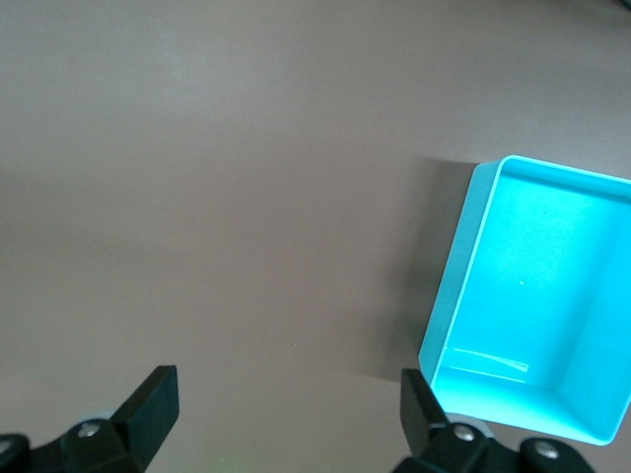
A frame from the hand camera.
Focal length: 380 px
<question>Sideways, where's the bin at pixel (x=448, y=286) compared to the fingertips?
A) left 7.4 inches B) right 7.4 inches</question>
<answer>B)</answer>
<question>What is the projected distance from the fingertips to the bin at pixel (x=448, y=286) along the approach direction?
A) 63.1 inches B) 13.4 inches C) 6.2 inches D) 29.1 inches</question>
<answer>B)</answer>
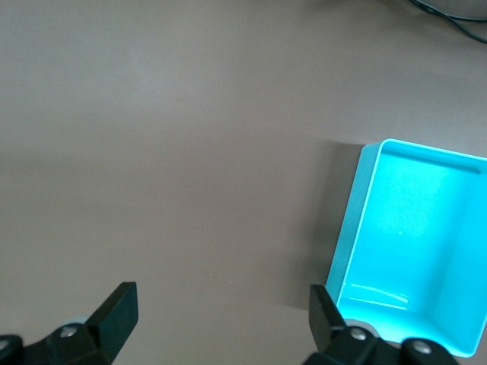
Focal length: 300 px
<question>Sideways, where's the bin at pixel (x=345, y=235) compared to the fingertips?
A) right 7.6 inches B) left 7.6 inches</question>
<answer>A)</answer>
<question>What is the projected distance from the fingertips to the bin at pixel (x=345, y=235) along the approach direction?
A) 60.5 inches B) 13.8 inches C) 28.9 inches</question>
<answer>B)</answer>
